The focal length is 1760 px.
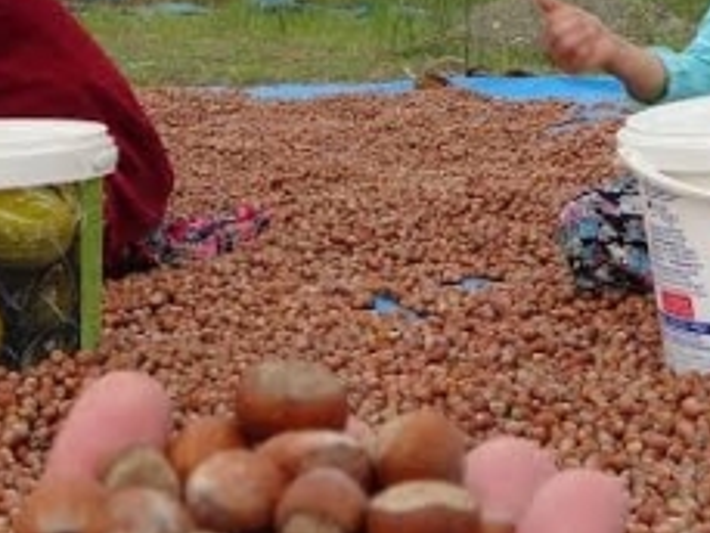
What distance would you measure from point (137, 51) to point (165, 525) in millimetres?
10198

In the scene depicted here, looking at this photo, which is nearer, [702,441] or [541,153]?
[702,441]

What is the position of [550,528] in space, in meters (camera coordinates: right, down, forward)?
(0.15, 0.20, 1.37)

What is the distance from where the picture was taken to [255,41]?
12.1 metres

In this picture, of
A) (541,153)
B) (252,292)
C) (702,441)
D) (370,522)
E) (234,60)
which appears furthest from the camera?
(234,60)

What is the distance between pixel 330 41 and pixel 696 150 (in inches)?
362

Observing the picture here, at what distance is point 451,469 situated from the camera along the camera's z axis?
1.37 metres

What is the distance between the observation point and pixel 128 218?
3849 millimetres

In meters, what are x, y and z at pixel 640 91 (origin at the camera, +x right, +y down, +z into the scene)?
(0.57, -0.35, 3.52)

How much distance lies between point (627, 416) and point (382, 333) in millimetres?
701

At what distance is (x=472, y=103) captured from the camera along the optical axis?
24.4 feet

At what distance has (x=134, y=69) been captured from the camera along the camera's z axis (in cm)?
984

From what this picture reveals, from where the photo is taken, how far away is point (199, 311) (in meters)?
3.62

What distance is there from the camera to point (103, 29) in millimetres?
13459

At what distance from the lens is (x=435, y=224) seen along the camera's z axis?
4562 millimetres

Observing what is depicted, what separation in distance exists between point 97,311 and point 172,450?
181 cm

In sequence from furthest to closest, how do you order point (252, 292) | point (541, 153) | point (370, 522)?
point (541, 153) → point (252, 292) → point (370, 522)

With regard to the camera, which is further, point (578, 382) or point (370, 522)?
point (578, 382)

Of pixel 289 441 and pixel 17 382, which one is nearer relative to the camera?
pixel 289 441

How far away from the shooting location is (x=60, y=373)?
9.87 feet

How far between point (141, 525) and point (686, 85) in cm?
261

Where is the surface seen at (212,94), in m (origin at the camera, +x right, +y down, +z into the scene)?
(-0.66, -0.80, 8.14)

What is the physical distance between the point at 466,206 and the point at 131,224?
3.96 feet
